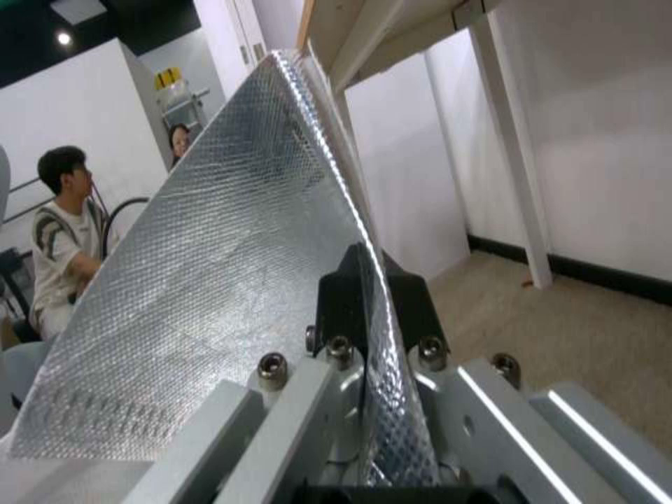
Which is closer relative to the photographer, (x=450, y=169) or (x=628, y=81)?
(x=628, y=81)

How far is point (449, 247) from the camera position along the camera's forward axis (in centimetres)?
150.6

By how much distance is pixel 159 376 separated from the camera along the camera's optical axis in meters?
0.175

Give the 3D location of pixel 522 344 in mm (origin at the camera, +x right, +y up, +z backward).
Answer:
(507, -188, -928)

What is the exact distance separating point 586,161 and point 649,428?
0.510m

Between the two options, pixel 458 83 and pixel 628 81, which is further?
pixel 458 83

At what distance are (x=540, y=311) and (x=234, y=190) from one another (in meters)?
1.068

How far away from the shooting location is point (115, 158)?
10.488 feet

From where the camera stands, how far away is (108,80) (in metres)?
3.153

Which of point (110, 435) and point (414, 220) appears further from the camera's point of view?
point (414, 220)

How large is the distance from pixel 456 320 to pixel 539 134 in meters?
0.505

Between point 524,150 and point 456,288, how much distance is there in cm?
46.0

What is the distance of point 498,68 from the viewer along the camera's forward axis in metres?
0.974

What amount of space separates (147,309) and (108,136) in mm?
3741

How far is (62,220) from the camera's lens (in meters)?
1.808

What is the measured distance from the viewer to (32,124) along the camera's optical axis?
3031mm

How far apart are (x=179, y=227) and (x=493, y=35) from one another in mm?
1150

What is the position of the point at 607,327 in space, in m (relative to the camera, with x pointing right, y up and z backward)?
(0.673, -0.139, -0.839)

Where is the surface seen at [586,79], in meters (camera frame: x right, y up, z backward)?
(0.607, 0.318, -0.819)

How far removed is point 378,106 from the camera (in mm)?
1368

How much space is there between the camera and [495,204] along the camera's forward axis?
1312mm

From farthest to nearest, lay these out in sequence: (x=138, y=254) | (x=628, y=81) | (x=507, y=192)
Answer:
(x=507, y=192), (x=628, y=81), (x=138, y=254)

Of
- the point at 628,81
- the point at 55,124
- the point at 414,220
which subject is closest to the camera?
the point at 628,81
